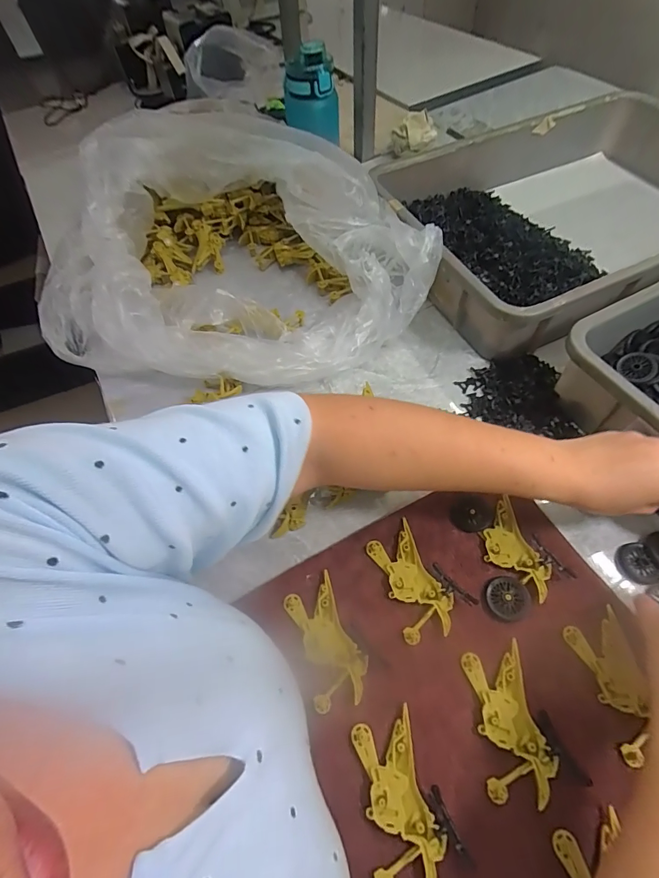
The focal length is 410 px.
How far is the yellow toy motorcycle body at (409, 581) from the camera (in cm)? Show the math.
Edge pixels: (402, 518), (450, 628)
Actual span: about 11.4 cm
Apparent span = sqrt((450 - 402)^2 + (628 - 518)^2) = 120 px
Depth = focal length * actual span / apparent span = 410 * 11.4 / 120 = 39.0 cm
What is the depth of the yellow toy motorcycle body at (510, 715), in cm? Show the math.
Edge pixels: (512, 639), (546, 807)
Actual span: about 13.6 cm
Apparent span = sqrt((546 - 512)^2 + (807 - 639)^2) = 171 px
Depth = focal length * actual span / apparent span = 410 * 13.6 / 171 = 32.6 cm
